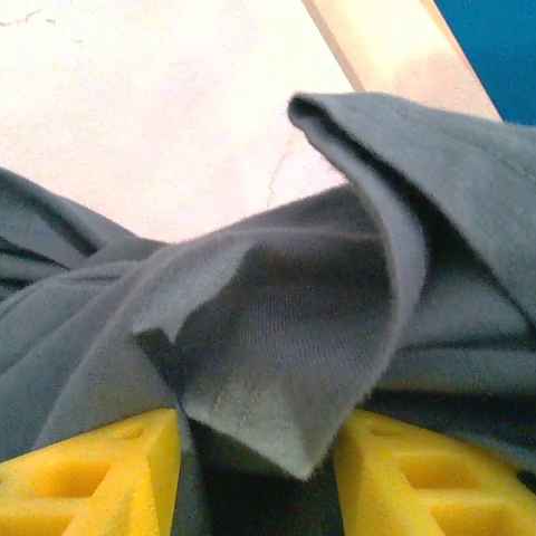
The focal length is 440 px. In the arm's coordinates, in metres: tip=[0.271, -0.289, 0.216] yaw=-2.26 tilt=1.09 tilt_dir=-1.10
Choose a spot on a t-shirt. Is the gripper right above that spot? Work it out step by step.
T-shirt: at (283, 336)
Where the gripper would land: (256, 430)
Offset right in the image ≈ -0.009 m (as if seen from straight overhead; perspective puts the point's pixel right of the landing spot)
Offset up in the image ≈ 0.014 m
Image right, in the arm's axes = (cos(yaw), sin(yaw)) = (cos(-2.26), sin(-2.26)) = (-0.636, -0.772)
Image up, in the arm's axes = (-sin(yaw), cos(yaw)) = (0.772, -0.636)
Move = offset right × image right + offset up × image up = -0.009 × (-0.636, -0.772) + 0.014 × (0.772, -0.636) = (0.017, -0.002) m
New position = tip + move = (0.271, -0.289) + (0.017, -0.002) = (0.288, -0.291) m
Length of the move = √(0.017² + (-0.002)²) = 0.017 m
Lined up (within 0.02 m)? 0.017 < 0.02, so yes
